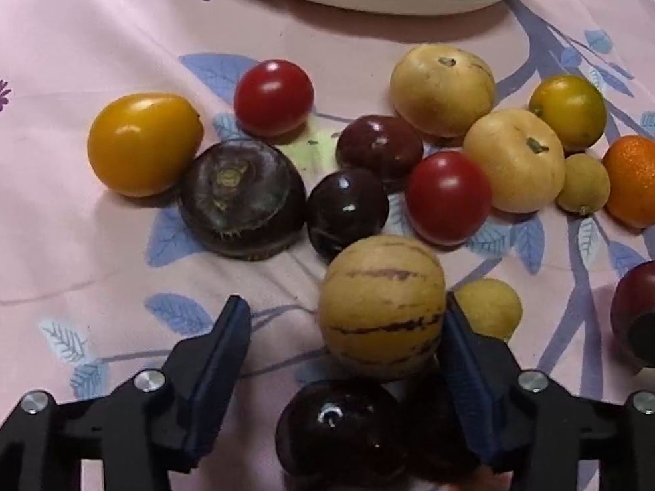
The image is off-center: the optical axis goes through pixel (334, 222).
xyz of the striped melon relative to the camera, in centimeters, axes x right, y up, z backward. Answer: (1.1, -2.6, -9.5)
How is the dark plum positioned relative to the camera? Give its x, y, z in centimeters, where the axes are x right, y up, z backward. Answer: (0.1, -5.8, -9.0)
